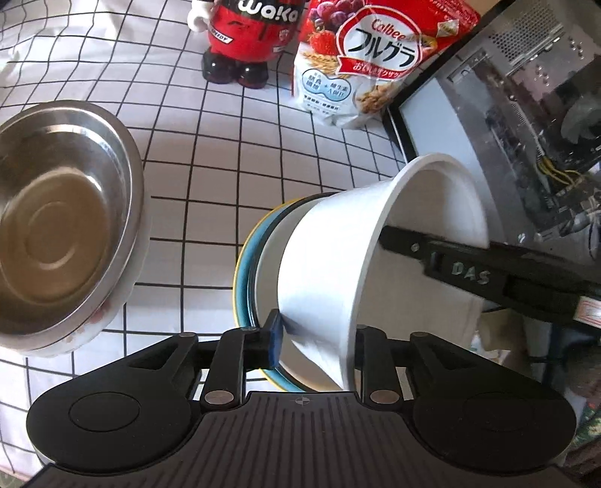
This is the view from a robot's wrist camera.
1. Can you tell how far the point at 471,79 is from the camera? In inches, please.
11.0 inches.
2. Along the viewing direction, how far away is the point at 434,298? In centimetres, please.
17.6 centimetres.
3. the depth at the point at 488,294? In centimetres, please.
10.7 centimetres.
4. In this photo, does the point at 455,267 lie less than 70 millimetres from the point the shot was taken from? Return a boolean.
False
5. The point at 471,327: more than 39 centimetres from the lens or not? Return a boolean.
False
